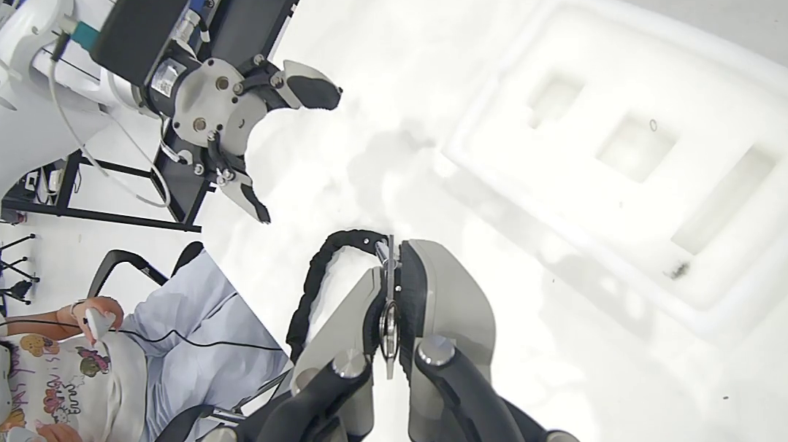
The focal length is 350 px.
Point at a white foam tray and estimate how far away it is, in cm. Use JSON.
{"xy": [692, 164], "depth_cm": 28.5}
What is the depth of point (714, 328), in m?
0.269
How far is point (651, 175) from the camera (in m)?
0.300
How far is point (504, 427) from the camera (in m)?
0.071
